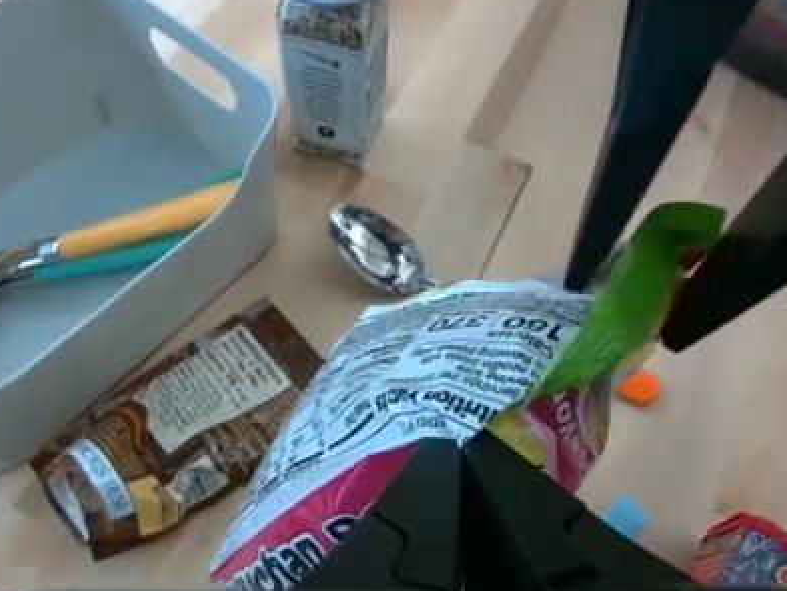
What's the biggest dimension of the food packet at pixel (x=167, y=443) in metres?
about 0.121 metres
